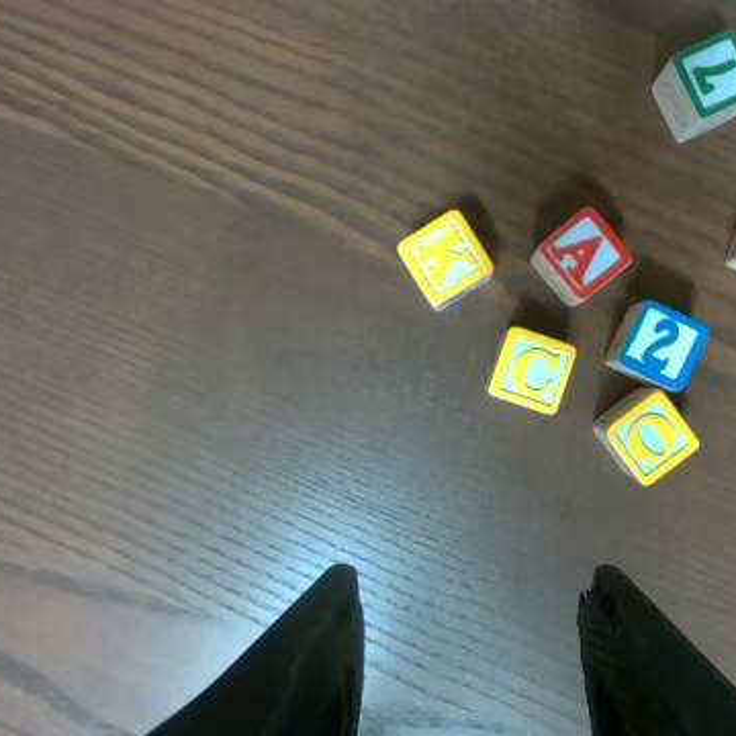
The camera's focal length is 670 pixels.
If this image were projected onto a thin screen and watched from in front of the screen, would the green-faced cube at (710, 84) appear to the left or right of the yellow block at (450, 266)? right
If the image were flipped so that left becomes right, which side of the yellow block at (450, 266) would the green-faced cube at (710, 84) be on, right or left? left
